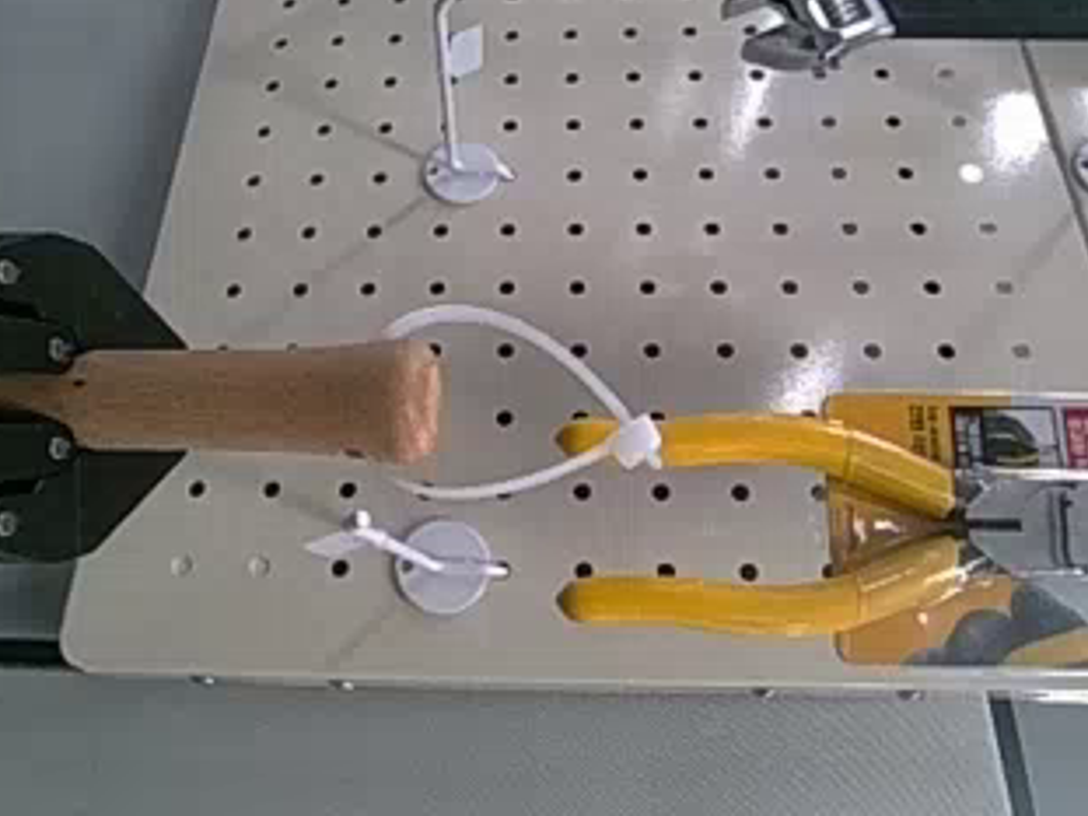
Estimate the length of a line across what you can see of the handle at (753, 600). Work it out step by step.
Physical span ≈ 9.3 cm
Edges: (577, 622), (959, 576)
Span in pixels = √((959 − 577)² + (622 − 576)²) = 385 px
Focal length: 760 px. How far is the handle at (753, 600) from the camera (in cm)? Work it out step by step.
Distance from the camera = focal length × physical span / span in pixels = 760 × 9.3 / 385 = 18.4 cm
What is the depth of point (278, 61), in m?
0.37
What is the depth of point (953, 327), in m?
0.30
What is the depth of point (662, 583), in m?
0.18
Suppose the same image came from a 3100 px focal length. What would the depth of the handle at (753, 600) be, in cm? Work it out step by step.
Distance from the camera = focal length × physical span / span in pixels = 3100 × 9.3 / 385 = 74.9 cm
